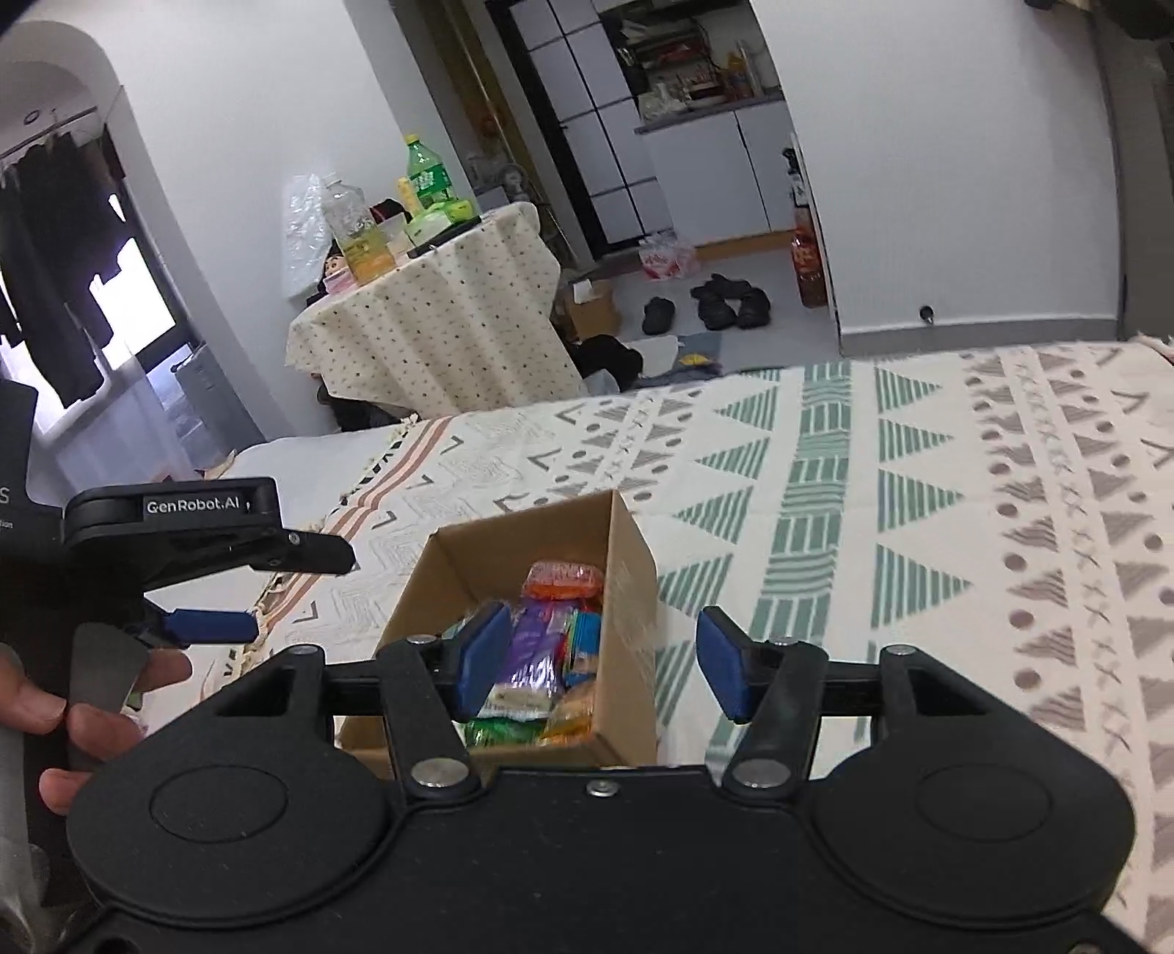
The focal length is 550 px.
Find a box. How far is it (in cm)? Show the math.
Position in the image: (596, 316)
Opposite edges: (570, 316), (614, 304)
Span in the image = √((614 - 570)² + (316 - 304)²) = 46 px
Real span ≈ 18.7 cm
Depth = focal length × real span / span in the image = 550 × 18.7 / 46 = 223.6 cm
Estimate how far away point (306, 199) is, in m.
1.53
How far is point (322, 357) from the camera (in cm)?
92.5
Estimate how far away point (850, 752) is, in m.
0.25
